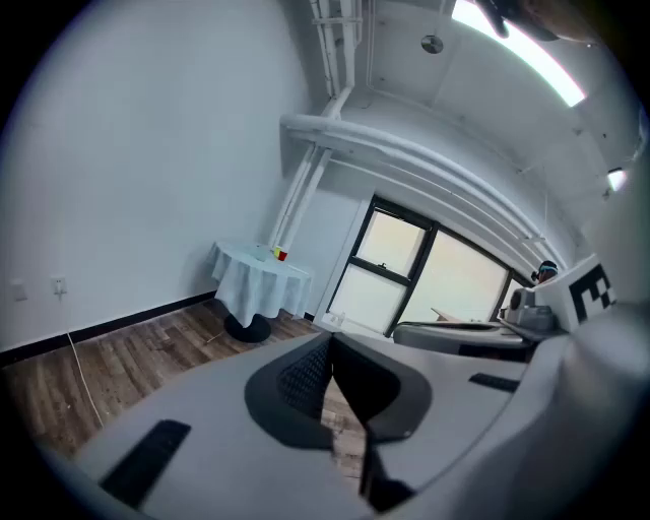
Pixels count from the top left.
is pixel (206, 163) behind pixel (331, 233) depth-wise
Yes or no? no
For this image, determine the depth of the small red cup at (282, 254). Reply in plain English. Close to 3.8 ft.
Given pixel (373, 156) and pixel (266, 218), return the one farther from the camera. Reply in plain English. Pixel (266, 218) is further.
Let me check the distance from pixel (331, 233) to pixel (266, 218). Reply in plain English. It's about 2.7 ft.
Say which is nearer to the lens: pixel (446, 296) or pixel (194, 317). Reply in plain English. Looks like pixel (194, 317).
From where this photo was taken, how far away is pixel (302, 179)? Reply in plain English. Roughly 5.0 ft from the viewpoint.
